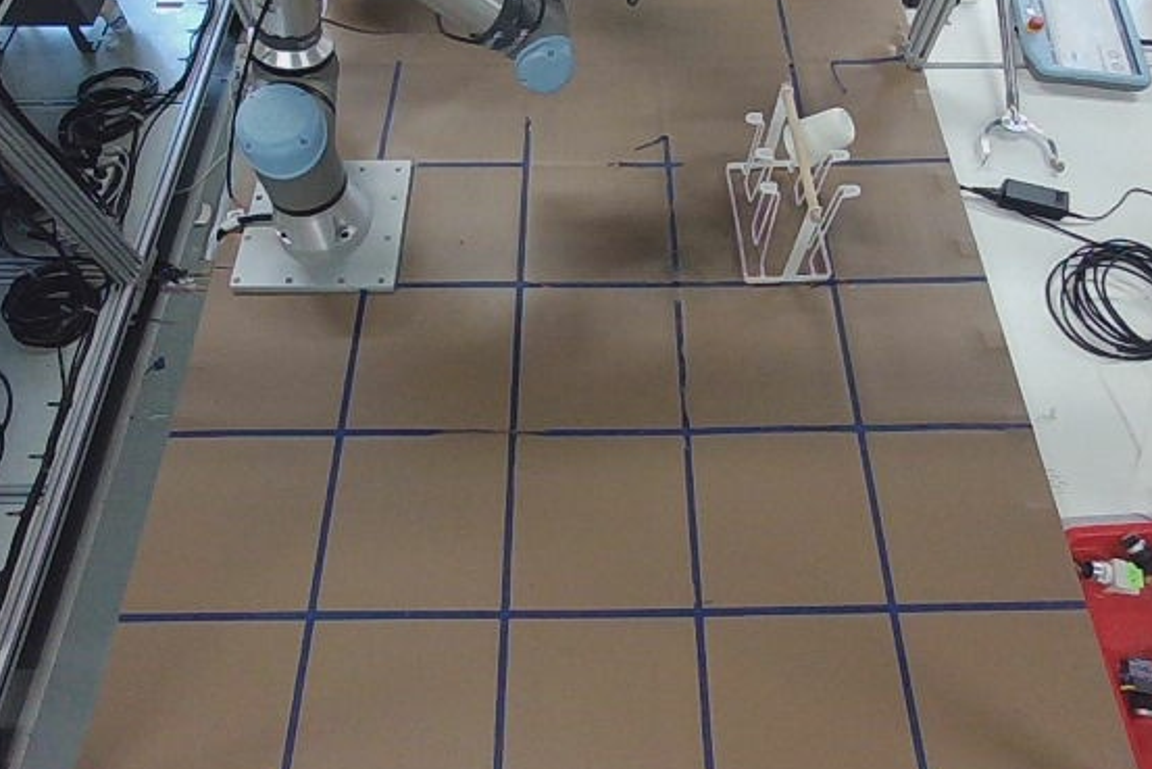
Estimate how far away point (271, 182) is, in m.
1.07
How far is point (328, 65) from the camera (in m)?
1.11
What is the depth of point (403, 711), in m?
0.89
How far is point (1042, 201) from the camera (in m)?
1.33
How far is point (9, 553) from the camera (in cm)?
162.5
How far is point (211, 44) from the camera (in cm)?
239.4
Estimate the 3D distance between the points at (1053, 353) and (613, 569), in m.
0.77
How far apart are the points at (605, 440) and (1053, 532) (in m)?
0.59
